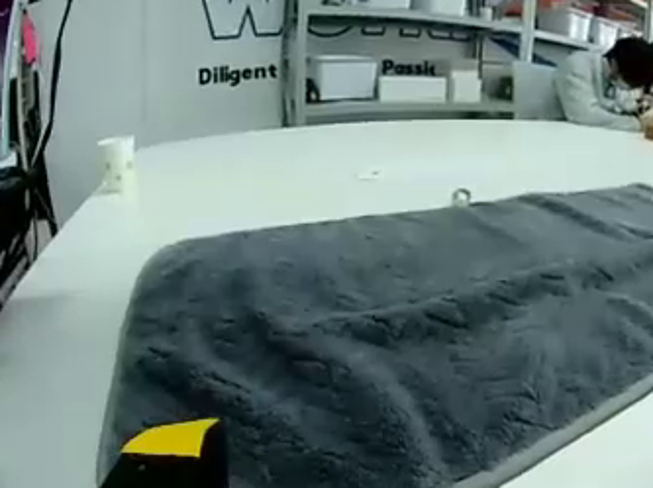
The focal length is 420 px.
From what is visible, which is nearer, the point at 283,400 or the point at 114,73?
the point at 283,400

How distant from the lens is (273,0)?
7.809 ft

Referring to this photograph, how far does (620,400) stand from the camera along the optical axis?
173mm

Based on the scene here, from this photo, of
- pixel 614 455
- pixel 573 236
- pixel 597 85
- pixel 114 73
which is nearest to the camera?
pixel 614 455

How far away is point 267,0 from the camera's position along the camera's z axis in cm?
237.1

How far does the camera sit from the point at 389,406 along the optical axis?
0.194 m

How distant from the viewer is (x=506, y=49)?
286.7cm

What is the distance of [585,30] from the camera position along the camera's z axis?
7.921 ft

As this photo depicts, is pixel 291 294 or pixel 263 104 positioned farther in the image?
pixel 263 104

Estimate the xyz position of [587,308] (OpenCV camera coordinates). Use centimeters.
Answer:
(18.1, 4.7, 24.9)

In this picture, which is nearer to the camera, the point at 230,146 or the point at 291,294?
the point at 291,294

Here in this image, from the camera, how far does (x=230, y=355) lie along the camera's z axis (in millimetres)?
242

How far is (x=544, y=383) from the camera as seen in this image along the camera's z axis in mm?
194

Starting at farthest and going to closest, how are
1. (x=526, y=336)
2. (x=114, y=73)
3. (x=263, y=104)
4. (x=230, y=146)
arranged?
(x=263, y=104), (x=114, y=73), (x=230, y=146), (x=526, y=336)

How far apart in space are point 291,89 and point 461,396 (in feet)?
8.322

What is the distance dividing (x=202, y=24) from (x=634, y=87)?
8.065ft

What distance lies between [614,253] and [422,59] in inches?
111.80

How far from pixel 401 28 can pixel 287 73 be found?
86.6 centimetres

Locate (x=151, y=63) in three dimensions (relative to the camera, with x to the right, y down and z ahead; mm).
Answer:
(-1179, -1090, 2305)

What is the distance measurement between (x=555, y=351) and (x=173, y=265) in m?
0.310

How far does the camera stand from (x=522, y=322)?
24.6 centimetres

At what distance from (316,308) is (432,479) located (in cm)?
15.2

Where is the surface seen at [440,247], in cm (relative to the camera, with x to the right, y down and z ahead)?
(10.1, 0.3, 36.1)
